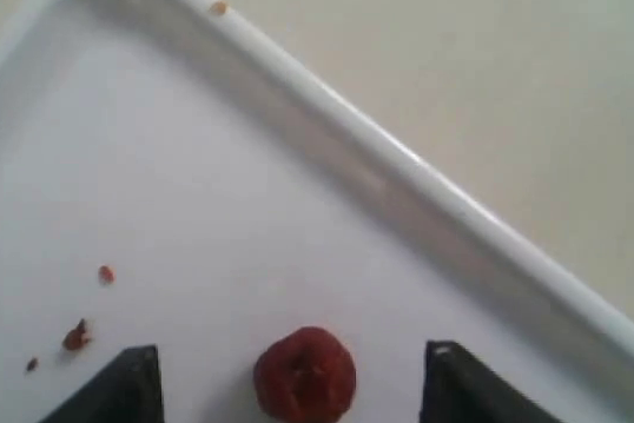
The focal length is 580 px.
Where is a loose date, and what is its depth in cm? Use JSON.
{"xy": [305, 377], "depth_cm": 13.6}
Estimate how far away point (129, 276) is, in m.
0.159
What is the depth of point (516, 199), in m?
0.153
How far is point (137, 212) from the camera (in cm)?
15.9
